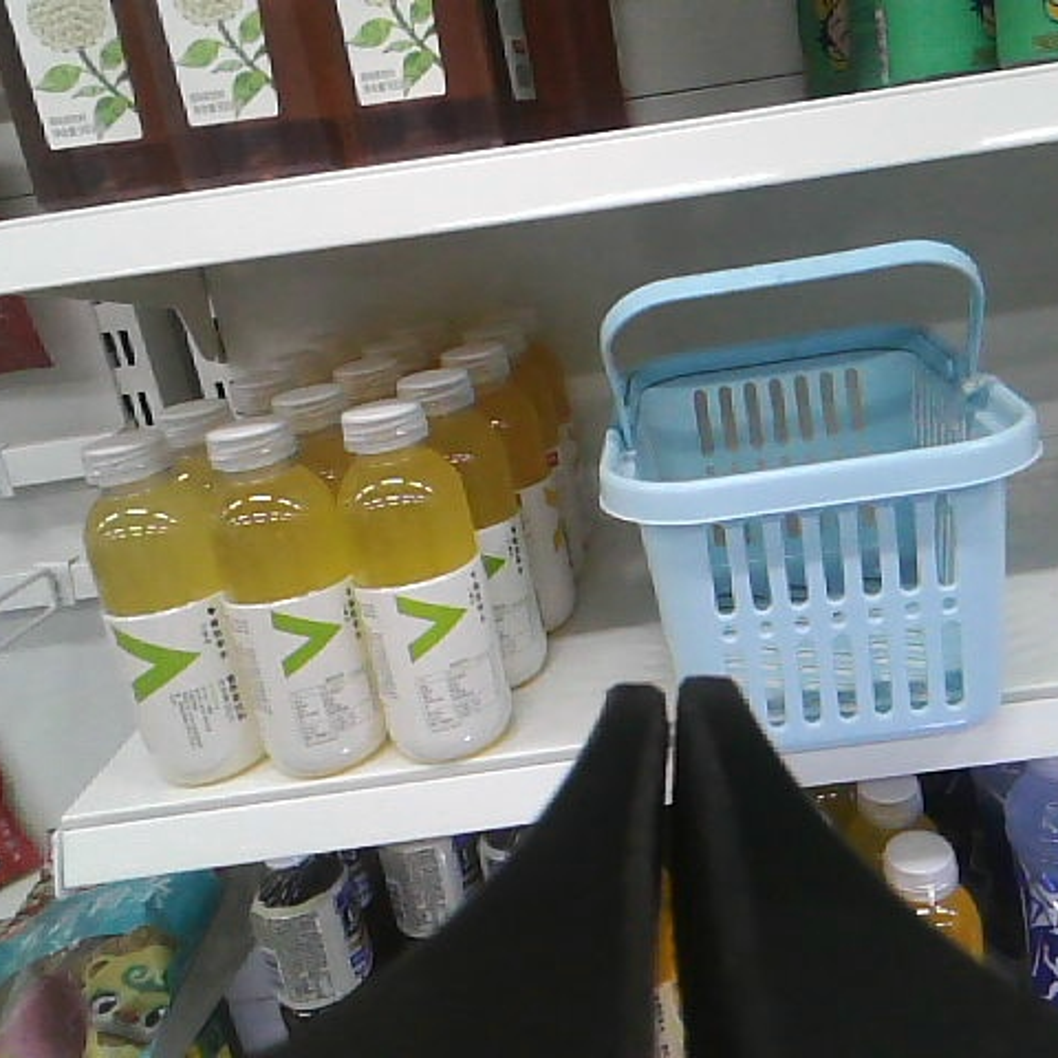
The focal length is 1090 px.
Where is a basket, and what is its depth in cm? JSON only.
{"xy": [812, 479], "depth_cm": 45.0}
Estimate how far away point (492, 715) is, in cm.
56.4
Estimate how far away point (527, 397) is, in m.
0.682
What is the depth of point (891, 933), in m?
0.072
